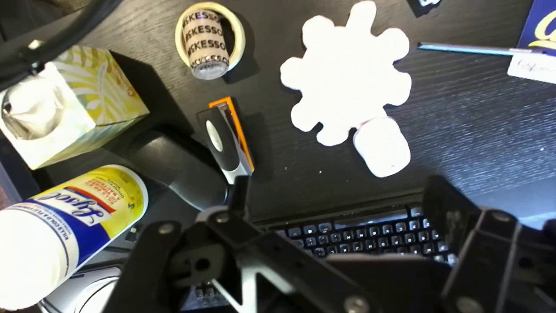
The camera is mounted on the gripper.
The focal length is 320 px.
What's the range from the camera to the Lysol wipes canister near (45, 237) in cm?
Approximately 34.2 centimeters
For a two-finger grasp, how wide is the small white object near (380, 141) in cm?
Approximately 6.3 centimeters
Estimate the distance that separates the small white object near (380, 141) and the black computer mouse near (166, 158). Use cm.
Approximately 30.6 centimeters
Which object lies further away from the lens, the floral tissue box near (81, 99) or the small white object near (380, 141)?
The small white object
